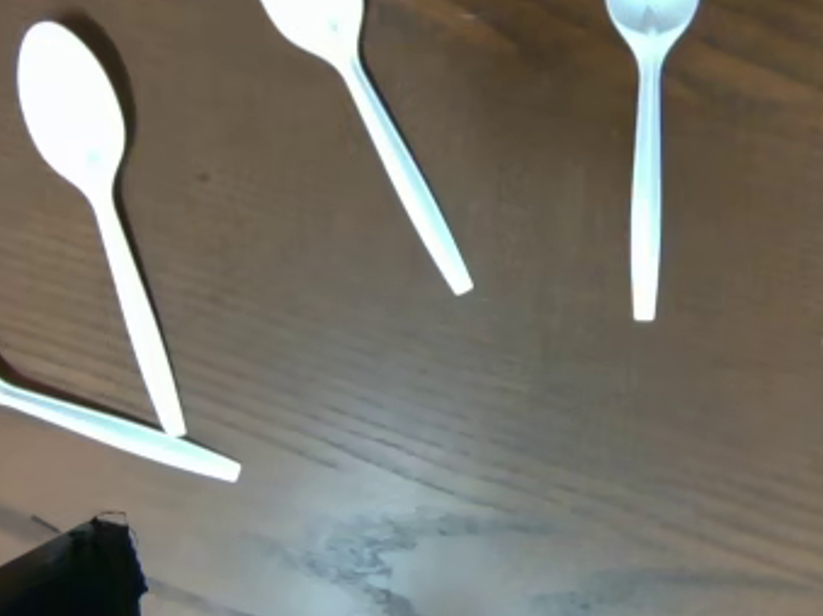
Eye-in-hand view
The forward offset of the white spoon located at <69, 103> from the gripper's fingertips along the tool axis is 9.3 inches.
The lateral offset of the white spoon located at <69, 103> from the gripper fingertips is 6.6 inches left.
